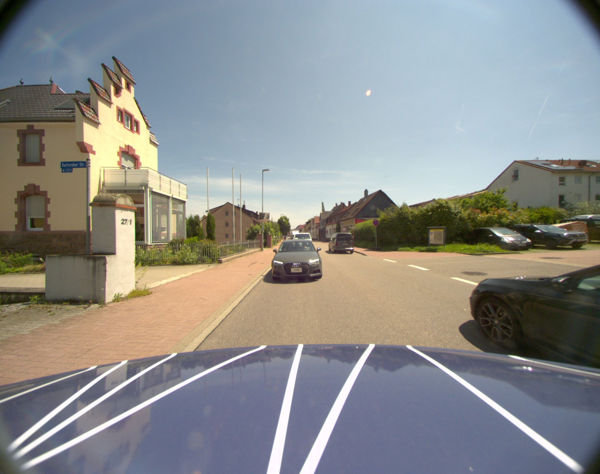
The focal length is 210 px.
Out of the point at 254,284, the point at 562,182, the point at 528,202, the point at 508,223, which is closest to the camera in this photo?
the point at 254,284

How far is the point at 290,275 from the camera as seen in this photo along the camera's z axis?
667 cm

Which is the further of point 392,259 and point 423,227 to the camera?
point 423,227

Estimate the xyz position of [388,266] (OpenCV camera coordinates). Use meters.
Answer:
(4.41, 1.40, 10.66)

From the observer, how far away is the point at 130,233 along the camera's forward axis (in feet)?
16.8

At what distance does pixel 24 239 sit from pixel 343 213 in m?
47.6

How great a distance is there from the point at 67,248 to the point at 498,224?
29.8 m

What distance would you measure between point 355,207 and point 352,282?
38.4 metres

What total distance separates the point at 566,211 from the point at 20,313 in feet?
170

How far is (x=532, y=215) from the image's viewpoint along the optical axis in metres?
17.5

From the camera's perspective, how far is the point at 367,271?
9.46 meters

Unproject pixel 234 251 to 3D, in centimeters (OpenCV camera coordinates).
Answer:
(-513, 91, 1617)

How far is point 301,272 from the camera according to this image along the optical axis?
7.05 metres

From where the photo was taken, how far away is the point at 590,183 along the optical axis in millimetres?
31683

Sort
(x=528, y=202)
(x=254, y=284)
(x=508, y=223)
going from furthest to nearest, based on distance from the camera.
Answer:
(x=528, y=202) > (x=508, y=223) > (x=254, y=284)

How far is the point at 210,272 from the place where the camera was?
380 inches

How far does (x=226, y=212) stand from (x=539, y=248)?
52.9m

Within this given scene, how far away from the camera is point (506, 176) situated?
3858 centimetres

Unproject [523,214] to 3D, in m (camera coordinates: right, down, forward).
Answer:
(18.66, -2.04, 17.69)

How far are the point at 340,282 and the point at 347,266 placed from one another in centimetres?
390

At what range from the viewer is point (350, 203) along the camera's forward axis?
53498 millimetres

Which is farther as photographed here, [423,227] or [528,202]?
[528,202]

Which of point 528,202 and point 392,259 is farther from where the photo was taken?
point 528,202
